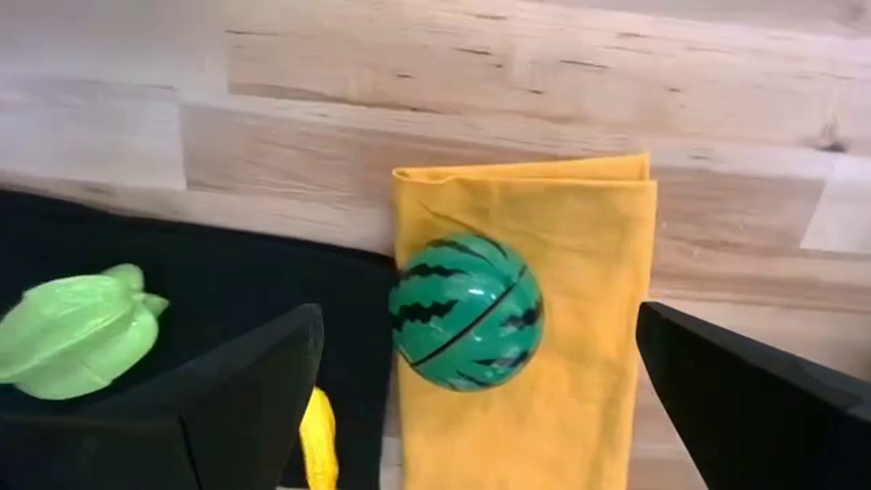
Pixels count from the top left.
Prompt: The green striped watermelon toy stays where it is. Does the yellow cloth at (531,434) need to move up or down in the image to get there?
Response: up

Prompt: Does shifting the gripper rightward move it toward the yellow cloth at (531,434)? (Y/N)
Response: Y.

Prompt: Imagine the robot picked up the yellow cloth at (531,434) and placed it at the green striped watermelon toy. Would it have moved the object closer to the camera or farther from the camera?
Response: closer

